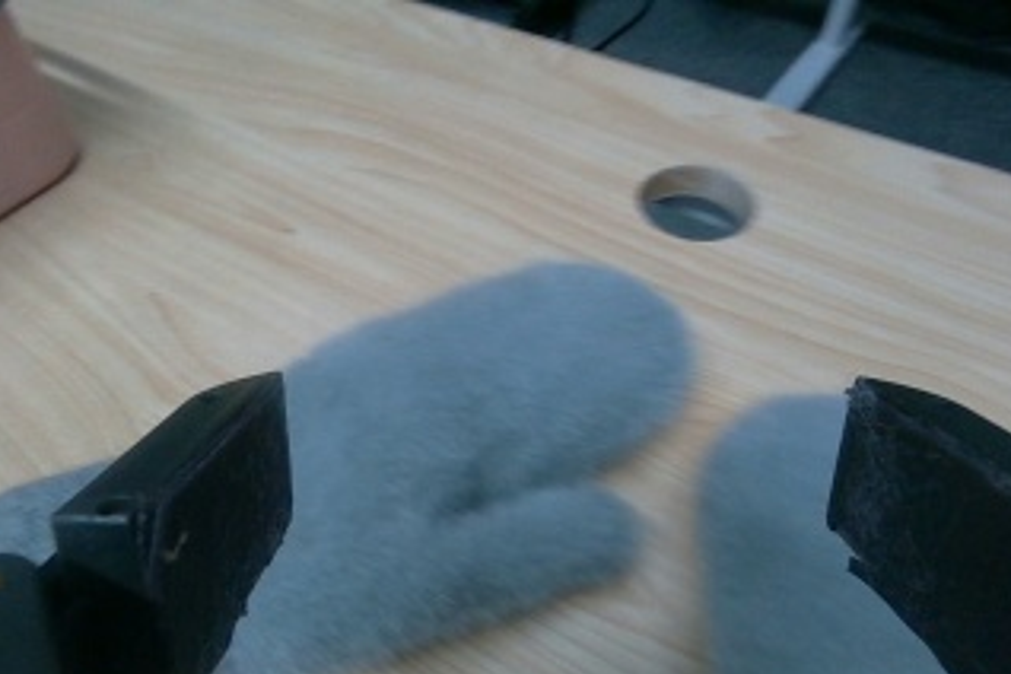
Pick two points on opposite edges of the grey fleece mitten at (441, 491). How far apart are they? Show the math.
Physical size ≈ 9.7 cm
Edges: (382, 321), (488, 624)
Size in pixels = √((488 - 382)² + (624 - 321)²) = 321 px
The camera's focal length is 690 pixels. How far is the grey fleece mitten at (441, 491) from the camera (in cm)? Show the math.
Depth = focal length · physical size / size in pixels = 690 · 9.7 / 321 = 20.9 cm
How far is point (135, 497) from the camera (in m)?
0.063
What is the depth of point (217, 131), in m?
0.346
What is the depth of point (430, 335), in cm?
21.7
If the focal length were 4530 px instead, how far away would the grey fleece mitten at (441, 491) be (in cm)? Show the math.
Depth = focal length · physical size / size in pixels = 4530 · 9.7 / 321 = 136.9 cm
